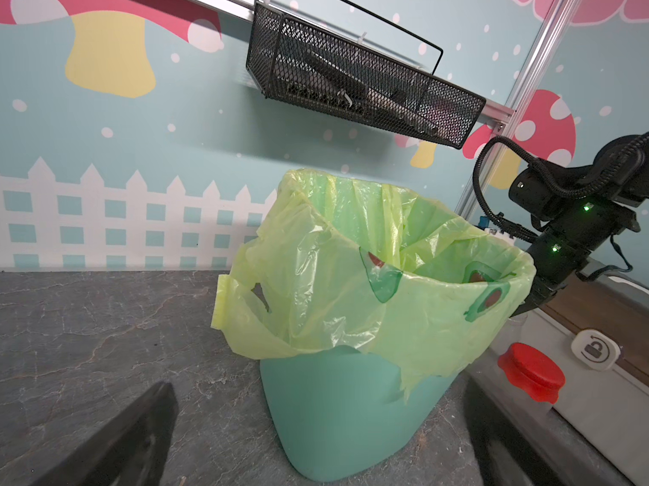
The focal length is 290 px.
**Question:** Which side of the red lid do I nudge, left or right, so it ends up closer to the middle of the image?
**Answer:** Right

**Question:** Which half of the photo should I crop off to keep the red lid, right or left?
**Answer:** Left

